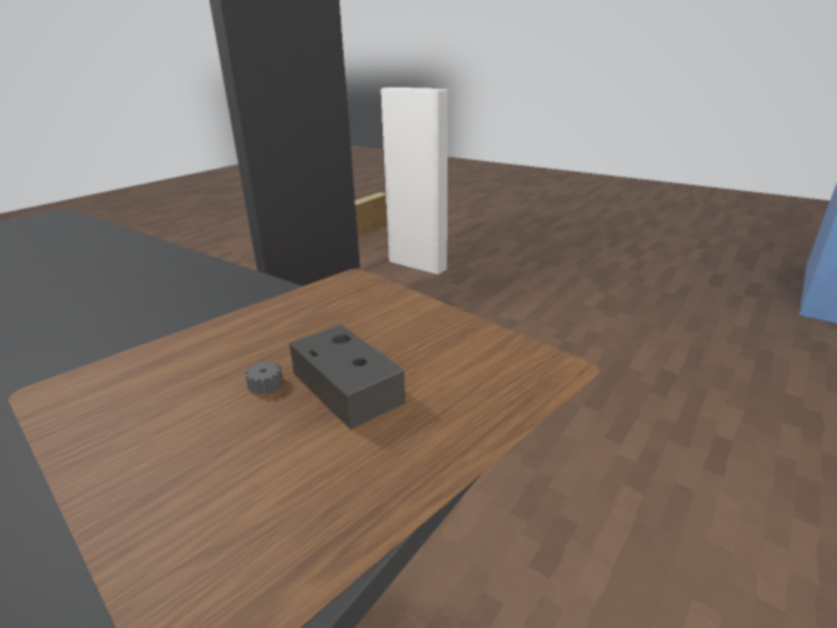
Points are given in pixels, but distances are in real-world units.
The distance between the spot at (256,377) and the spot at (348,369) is 4 inches.
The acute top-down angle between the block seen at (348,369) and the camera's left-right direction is 52°.
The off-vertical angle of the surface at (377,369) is 90°.
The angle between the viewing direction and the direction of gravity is 62°.
